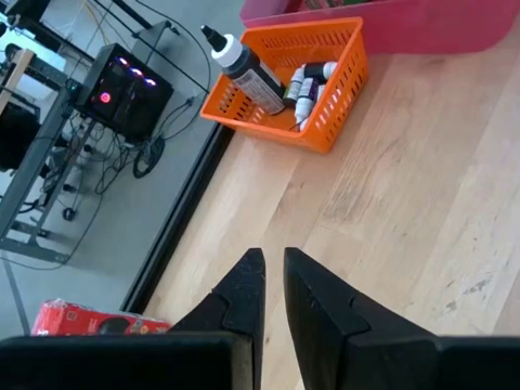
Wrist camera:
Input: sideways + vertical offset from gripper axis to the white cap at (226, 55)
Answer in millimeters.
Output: The sideways and vertical offset from the gripper's axis to the white cap at (226, 55) is 21 mm to the left and 69 mm up.
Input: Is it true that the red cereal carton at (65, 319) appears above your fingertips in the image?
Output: No.
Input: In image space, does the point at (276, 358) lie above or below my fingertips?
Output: In the frame, the point at (276, 358) is below the fingertips.
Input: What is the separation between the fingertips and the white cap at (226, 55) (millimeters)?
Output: I'd put it at 262 mm.
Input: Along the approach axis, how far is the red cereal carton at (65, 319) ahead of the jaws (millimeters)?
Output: 141 mm in the pointing direction.
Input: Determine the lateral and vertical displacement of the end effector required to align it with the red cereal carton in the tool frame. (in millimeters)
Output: 154 mm to the left and 137 mm down to line up with the red cereal carton.
